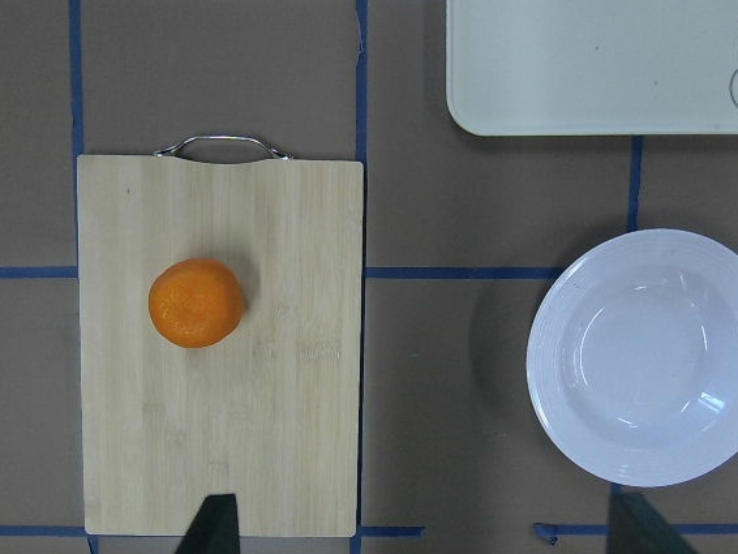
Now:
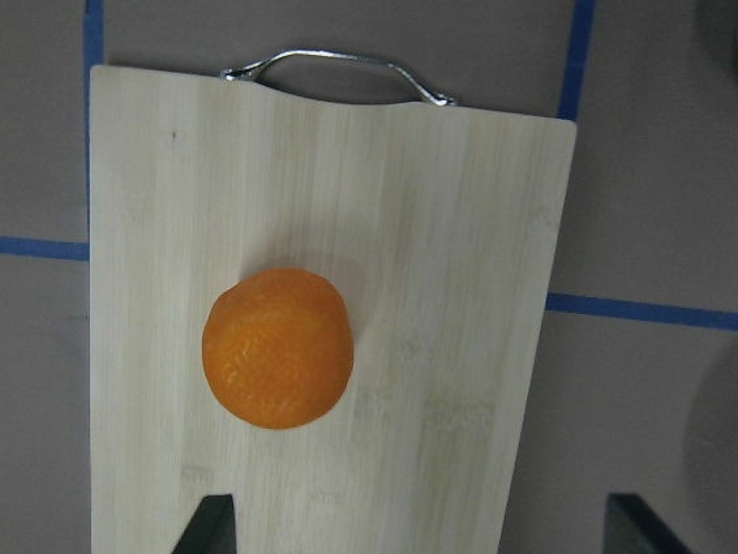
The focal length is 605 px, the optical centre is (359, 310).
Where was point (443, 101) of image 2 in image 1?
[285, 157]
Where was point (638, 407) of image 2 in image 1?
[434, 334]
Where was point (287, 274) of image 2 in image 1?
[197, 258]
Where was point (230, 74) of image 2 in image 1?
[159, 153]
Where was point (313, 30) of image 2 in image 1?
[206, 125]
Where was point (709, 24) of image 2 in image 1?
[428, 103]
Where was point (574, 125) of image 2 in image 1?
[361, 163]
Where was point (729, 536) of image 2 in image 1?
[512, 418]
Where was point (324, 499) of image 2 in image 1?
[239, 418]
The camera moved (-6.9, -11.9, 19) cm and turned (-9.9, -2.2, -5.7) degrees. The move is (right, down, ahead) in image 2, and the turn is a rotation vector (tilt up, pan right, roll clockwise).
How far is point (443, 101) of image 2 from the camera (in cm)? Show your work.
Same point in image 1: (285, 157)
Lens distortion: small
Corrected for the turn = (285, 157) rotated by (9.9, 2.2, 5.7) degrees = (326, 34)
Disparity in x = 326 - 443 = -117 px
Pixels from centre = 326 - 359 = -33 px
Depth = (focal length * move right - pixels from centre * move ahead) / disparity = (605 * (-6.9) - (-33) * 19) / (-117) = (-4174.5 - (-627)) / (-117) = -3547.5 / (-117) = 30.3 cm
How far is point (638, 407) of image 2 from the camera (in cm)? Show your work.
Same point in image 1: (434, 334)
Lens distortion: small
Corrected for the turn = (434, 334) rotated by (9.9, 2.2, 5.7) degrees = (461, 238)
Disparity in x = 461 - 638 = -177 px
Pixels from centre = 461 - 359 = 102 px
Depth = (focal length * move right - pixels from centre * move ahead) / disparity = (605 * (-6.9) - 102 * 19) / (-177) = (-4174.5 - 1938) / (-177) = -6112.5 / (-177) = 34.5 cm
